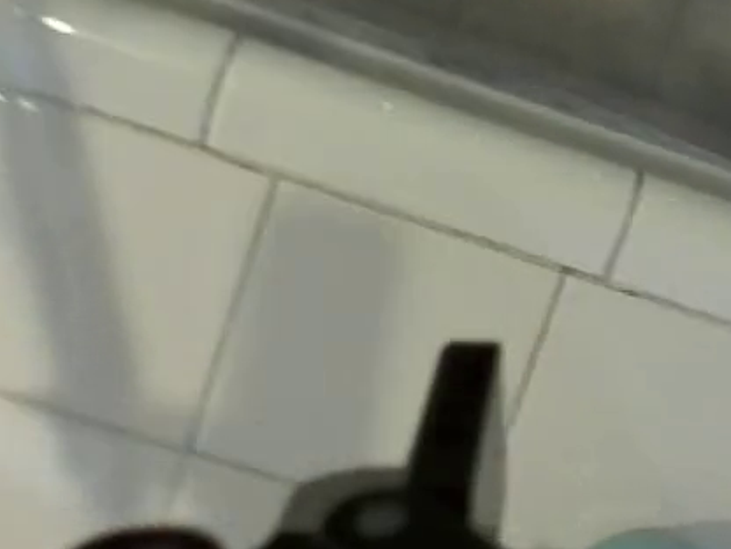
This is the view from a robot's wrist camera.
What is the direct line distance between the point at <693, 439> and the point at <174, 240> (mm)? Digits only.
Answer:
207
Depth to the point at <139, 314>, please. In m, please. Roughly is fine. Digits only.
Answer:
0.50
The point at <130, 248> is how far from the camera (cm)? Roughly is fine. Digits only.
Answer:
50
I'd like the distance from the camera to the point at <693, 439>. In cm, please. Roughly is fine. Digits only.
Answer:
48
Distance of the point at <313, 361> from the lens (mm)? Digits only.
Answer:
496
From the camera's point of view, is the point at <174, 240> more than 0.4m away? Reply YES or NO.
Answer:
YES
